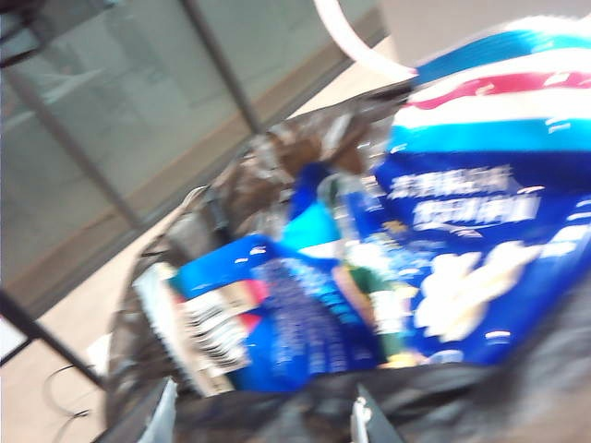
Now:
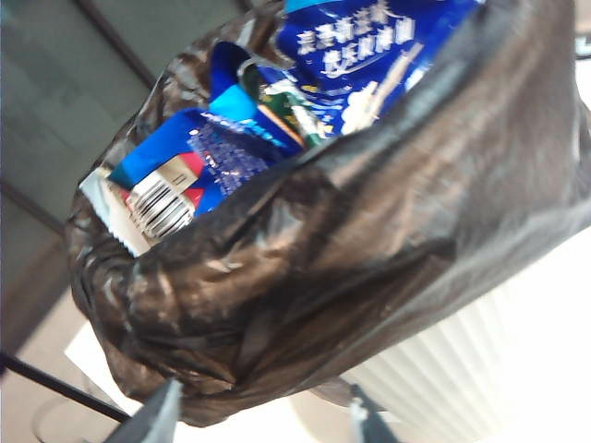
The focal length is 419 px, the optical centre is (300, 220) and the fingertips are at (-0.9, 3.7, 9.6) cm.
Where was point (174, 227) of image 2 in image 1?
[221, 346]
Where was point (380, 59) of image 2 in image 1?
[485, 229]
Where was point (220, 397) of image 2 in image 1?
out of view
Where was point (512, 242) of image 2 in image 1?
out of view
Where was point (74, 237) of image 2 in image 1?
[117, 340]
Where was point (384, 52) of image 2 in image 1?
[492, 223]
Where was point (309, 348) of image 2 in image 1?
out of view
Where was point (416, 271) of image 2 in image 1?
out of view
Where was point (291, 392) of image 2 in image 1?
out of view
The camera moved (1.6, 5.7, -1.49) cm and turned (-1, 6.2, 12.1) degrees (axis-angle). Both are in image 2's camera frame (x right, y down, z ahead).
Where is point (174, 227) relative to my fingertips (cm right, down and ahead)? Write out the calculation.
Match in image 1: (221, 346)
Lens distortion: small
Corrected for the turn = (221, 346) rotated by (1, -6.2, -12.1) degrees = (202, 360)
Disparity in y = 360 - 227 = 133 px
Pixels from centre = 360 - 220 = 140 px
Depth = (focal length × move down - pixels from centre × move ahead) / disparity = (419 × 5.7 - 140 × (-1.49)) / 133 = (2388.3 - (-208.6)) / 133 = 2596.9 / 133 = 19.5 cm
Right of the camera = (x - centre x) × depth / focal length = (174 - 300) × 19.5 / 419 = -5.9 cm
Down from the camera = (y - centre y) × depth / focal length = (227 - 220) × 19.5 / 419 = 0.3 cm
From the fingertips = (right, down, depth) - fingertips = (-5.9, 0.3, 19.5) - (-0.9, 3.7, 9.6) = (-5.0, -3.4, 9.9) cm
Between the fingers? no
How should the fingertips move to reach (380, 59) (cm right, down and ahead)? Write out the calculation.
Match in image 1: (485, 229)
Lens distortion: small
Corrected for the turn = (485, 229) rotated by (1, -6.2, -12.1) degrees = (431, 189)
Disparity in y = 189 - 59 = 130 px
Pixels from centre = 189 - 220 = -31 px
Depth = (focal length × move down - pixels from centre × move ahead) / disparity = (419 × 5.7 - (-31) × (-1.49)) / 130 = (2388.3 - 46.19) / 130 = 2342.11 / 130 = 18.0 cm
Right of the camera = (x - centre x) × depth / focal length = (380 - 300) × 18.0 / 419 = 3.4 cm
Down from the camera = (y - centre y) × depth / focal length = (59 - 220) × 18.0 / 419 = -6.9 cm
From the fingertips = (right, down, depth) - fingertips = (3.4, -6.9, 18.0) - (-0.9, 3.7, 9.6) = (4.3, -10.6, 8.4) cm
Between the fingers? no
